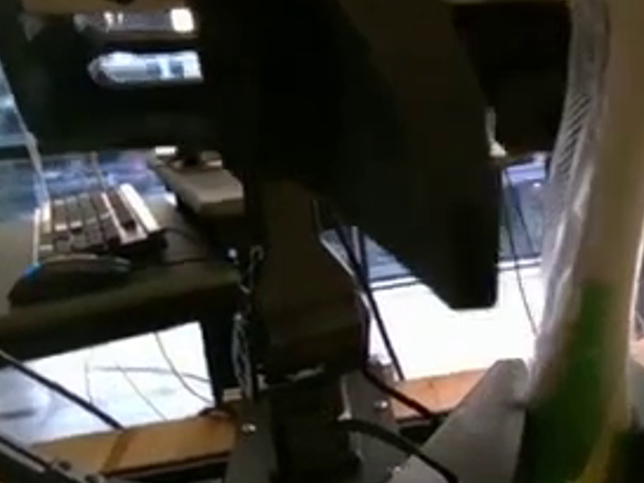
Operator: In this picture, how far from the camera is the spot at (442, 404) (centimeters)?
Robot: About 63.9 cm.
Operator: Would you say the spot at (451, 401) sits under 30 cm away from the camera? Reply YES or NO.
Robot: NO.
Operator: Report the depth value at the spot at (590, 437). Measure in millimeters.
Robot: About 83 mm.
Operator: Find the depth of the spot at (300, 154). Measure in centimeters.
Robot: About 12.1 cm.
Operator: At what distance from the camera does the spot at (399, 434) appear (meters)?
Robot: About 0.557 m.
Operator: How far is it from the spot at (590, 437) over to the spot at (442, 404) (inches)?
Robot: About 22.5 in.
